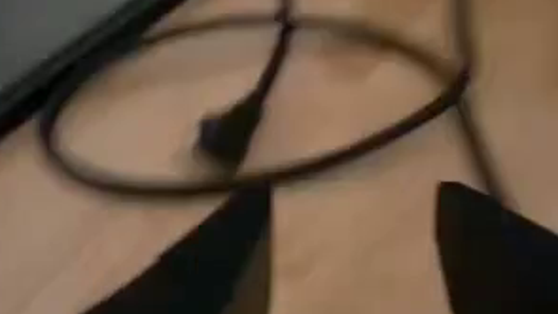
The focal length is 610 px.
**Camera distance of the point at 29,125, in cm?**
41.9 cm

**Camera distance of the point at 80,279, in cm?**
33.7 cm

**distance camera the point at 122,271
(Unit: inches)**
13.4 in

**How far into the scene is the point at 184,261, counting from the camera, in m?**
0.076 m

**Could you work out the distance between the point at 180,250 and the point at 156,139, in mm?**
332 mm

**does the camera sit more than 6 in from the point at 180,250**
no

